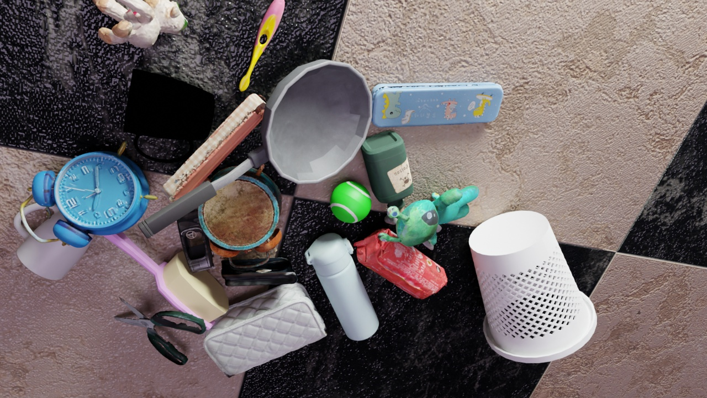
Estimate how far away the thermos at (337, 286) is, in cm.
87.1
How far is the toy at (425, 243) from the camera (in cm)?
86.4
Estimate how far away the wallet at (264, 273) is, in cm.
80.4
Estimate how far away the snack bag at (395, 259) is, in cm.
86.6
